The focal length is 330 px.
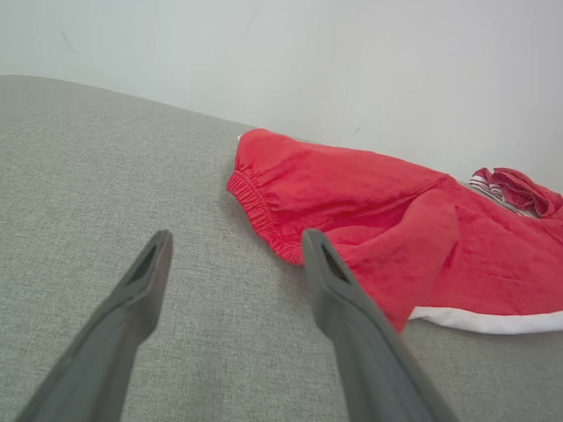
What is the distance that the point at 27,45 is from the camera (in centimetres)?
48.8

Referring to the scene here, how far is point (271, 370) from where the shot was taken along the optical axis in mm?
173

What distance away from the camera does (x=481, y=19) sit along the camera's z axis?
1.897 feet

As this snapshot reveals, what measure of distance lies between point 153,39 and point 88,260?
47.6 cm

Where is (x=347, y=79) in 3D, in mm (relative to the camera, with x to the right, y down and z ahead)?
(116, -235, 600)

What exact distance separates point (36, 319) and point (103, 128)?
0.207 m

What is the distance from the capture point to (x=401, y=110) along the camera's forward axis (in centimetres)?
64.7

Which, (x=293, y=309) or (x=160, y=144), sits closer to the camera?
(x=293, y=309)

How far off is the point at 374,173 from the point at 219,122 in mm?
218

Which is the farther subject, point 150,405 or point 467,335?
point 467,335

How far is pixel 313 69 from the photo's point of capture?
58.2 centimetres

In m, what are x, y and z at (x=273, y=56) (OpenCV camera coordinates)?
(-0.015, -0.265, 0.560)

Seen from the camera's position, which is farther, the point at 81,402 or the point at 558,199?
the point at 558,199

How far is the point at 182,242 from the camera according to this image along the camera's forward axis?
21.0cm

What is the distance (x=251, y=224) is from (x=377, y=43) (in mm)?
478

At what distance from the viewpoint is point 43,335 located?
0.142 meters

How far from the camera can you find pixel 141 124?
32.9 centimetres

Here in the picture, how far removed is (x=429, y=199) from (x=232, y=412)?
8.22 inches

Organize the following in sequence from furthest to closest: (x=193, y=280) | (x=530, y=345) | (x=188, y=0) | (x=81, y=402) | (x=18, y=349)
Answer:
(x=188, y=0) > (x=530, y=345) > (x=193, y=280) > (x=18, y=349) > (x=81, y=402)

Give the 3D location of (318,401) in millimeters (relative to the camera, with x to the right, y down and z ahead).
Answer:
(19, 98, 171)

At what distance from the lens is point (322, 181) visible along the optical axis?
0.244 meters

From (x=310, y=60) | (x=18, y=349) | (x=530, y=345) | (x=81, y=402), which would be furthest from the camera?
(x=310, y=60)

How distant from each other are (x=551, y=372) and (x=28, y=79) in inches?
23.34
